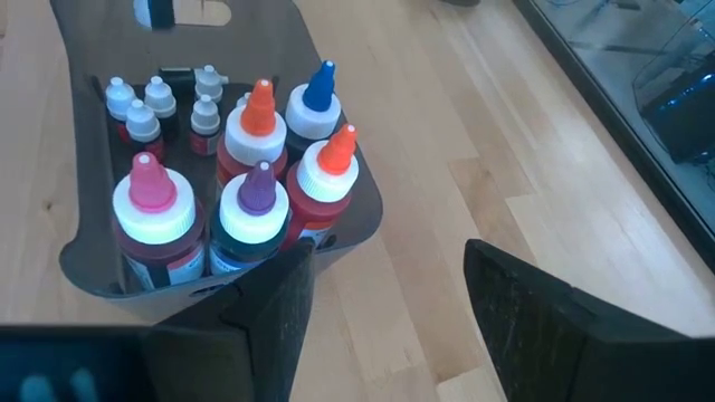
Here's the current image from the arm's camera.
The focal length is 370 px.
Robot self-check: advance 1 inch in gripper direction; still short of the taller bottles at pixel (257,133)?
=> Yep
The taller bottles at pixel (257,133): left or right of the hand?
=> Left
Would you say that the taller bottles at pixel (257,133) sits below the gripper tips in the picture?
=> Nope
